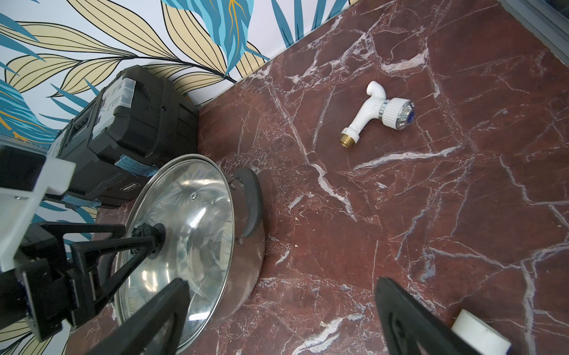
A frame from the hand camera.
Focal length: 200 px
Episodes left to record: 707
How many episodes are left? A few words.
707 episodes left
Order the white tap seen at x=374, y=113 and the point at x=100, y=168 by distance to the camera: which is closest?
The white tap seen at x=374, y=113.
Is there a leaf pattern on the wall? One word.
Yes
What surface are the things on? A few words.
Reddish-brown marble-look surface
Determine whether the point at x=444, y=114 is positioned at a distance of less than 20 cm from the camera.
Nope.
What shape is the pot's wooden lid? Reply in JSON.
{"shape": "round", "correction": "the lid is clear glass, not wood"}
